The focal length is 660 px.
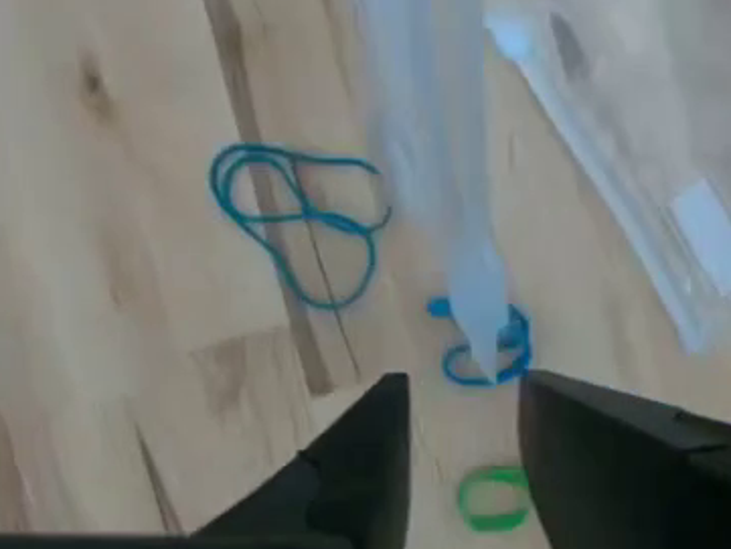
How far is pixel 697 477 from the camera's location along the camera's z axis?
2.33 inches

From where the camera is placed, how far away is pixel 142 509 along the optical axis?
0.866 feet

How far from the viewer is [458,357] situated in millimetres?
261

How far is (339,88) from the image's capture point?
0.262m

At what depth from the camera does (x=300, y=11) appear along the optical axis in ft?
0.860

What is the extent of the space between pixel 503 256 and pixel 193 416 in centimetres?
13.9

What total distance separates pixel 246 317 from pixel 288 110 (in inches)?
3.29

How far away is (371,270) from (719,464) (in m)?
0.206

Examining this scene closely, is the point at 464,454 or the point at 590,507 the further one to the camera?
the point at 464,454

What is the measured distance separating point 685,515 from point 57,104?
10.62 inches

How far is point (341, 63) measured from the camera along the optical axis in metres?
0.262

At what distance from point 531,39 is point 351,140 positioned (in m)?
0.083

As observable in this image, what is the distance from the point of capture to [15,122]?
10.44 inches

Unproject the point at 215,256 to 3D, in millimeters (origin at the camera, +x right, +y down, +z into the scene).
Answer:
(-59, -7, 263)

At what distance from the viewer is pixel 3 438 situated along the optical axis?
0.265 m

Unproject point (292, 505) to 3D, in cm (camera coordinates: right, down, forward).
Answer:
(-0.7, 2.3, 6.4)

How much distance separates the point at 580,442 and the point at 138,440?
22.6cm

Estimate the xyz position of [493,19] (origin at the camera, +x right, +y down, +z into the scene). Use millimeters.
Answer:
(51, -102, 260)

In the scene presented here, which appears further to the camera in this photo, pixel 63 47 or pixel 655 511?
pixel 63 47

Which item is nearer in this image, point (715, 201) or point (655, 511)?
point (655, 511)

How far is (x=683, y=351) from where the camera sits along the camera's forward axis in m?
0.259
